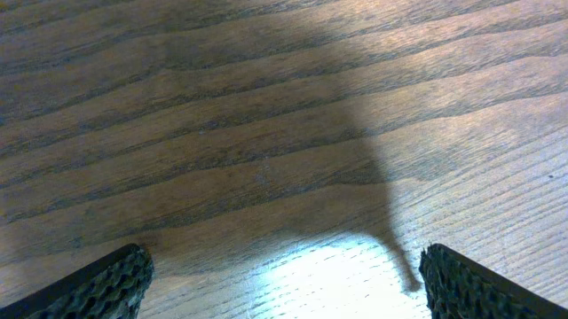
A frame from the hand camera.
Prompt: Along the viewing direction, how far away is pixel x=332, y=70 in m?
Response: 0.099 meters.

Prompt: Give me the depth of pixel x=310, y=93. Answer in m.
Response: 0.099 meters.

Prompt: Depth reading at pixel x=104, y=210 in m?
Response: 0.093 meters.

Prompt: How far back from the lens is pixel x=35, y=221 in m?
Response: 0.091 meters.

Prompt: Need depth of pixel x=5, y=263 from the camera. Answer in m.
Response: 0.091 meters.

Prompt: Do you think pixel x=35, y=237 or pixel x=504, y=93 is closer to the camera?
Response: Pixel x=35, y=237.

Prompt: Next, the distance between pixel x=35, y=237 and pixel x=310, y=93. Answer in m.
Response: 0.101 meters.

